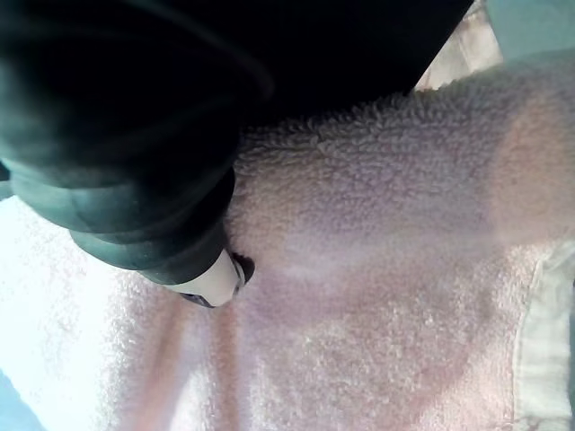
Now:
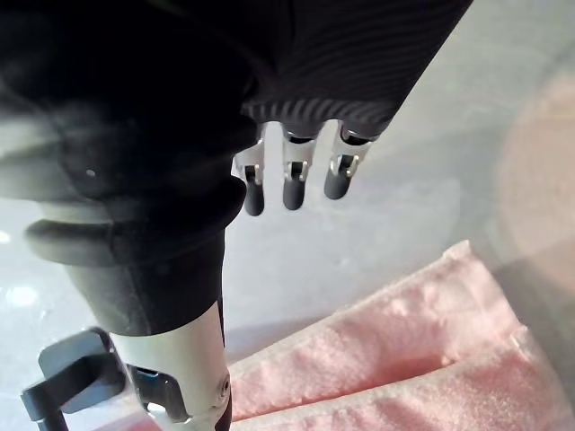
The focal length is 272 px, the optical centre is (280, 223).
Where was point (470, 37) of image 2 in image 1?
out of view
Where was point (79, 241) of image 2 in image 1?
moved
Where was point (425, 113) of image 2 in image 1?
out of view
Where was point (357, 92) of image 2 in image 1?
on the gripper
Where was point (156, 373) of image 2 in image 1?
on the gripper
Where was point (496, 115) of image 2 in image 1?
out of view
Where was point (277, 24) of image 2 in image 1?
on the gripper
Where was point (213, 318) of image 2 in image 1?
on the gripper
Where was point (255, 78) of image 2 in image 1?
on the gripper
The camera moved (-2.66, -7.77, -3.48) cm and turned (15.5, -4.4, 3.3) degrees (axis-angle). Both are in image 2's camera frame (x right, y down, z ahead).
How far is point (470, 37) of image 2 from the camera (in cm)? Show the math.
Match in image 1: out of view, so can't triangulate
Estimated depth ≈ 26.9 cm
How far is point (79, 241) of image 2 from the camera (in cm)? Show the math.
Match in image 1: it moved, so can't triangulate
Estimated depth ≈ 5.8 cm
